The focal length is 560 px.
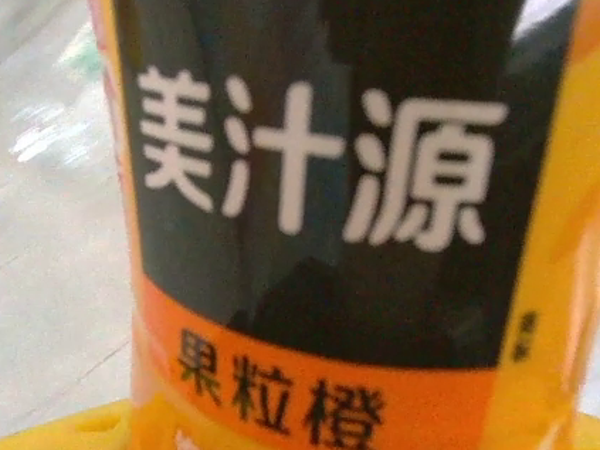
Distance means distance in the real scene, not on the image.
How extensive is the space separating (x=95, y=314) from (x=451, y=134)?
8.23 inches

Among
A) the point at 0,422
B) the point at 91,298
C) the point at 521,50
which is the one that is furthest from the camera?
the point at 91,298

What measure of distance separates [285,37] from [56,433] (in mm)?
62

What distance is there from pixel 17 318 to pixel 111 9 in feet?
0.633

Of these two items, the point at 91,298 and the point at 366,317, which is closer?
the point at 366,317

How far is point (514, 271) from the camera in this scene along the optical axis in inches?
1.85

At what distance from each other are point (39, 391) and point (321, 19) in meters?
0.207

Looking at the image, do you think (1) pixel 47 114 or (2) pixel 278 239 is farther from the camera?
(1) pixel 47 114

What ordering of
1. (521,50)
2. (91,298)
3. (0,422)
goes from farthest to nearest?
(91,298)
(0,422)
(521,50)

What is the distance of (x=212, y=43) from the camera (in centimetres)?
4.6

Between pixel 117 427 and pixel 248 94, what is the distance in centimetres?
5.2

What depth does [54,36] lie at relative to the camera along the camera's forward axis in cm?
19.7

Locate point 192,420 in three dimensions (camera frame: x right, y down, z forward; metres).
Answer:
(-0.011, 0.019, 0.055)

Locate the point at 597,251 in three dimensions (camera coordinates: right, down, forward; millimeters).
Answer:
(27, 2, 50)

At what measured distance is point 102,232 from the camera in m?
0.237

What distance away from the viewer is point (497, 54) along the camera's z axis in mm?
42

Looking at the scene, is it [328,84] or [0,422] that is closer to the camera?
[328,84]

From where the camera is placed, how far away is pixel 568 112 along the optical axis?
44mm

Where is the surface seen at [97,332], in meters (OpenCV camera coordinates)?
(-0.081, 0.043, 0.223)

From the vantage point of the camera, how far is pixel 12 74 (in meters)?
0.235

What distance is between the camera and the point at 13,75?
0.235 meters

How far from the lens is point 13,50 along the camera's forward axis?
206 millimetres
